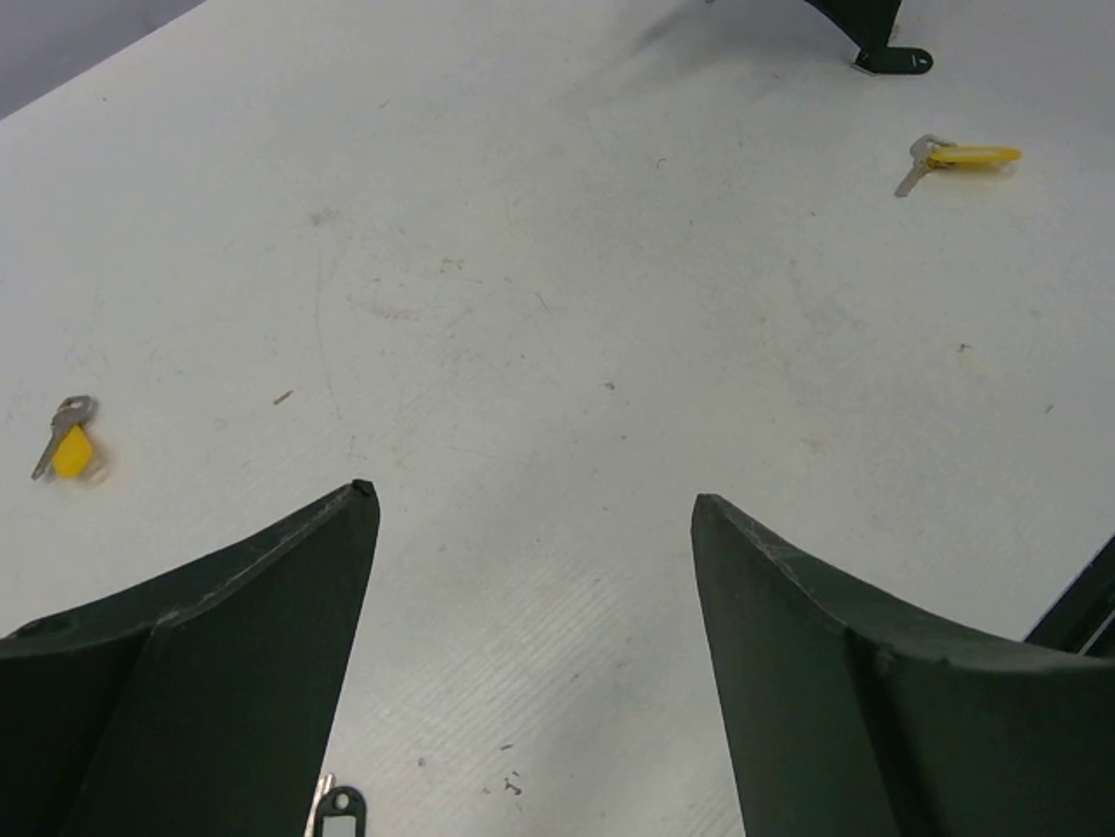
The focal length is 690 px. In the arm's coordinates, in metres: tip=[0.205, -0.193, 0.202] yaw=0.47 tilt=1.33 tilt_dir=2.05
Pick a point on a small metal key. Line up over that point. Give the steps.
Small metal key: pixel (75, 410)
Spot straight below the gripper: (577, 639)
Gap right in the image ≈ -0.288 m
Gap up in the image ≈ 0.125 m
Image right, in the arm's axes = (cos(yaw), sin(yaw)) = (cos(0.47), sin(0.47)) = (0.892, 0.453)
Image up, in the arm's axes = (-sin(yaw), cos(yaw)) = (-0.453, 0.892)
Move = gap right × image right + gap up × image up = -0.288 × (0.892, 0.453) + 0.125 × (-0.453, 0.892) = (-0.314, -0.019) m
Goal = tip + move = (0.205, -0.193) + (-0.314, -0.019) = (-0.109, -0.212) m
Distance to move = √((-0.314)² + (-0.019)²) = 0.315 m
Lined up to begin with (within 0.02 m)? 0.315 ≥ 0.02, so no
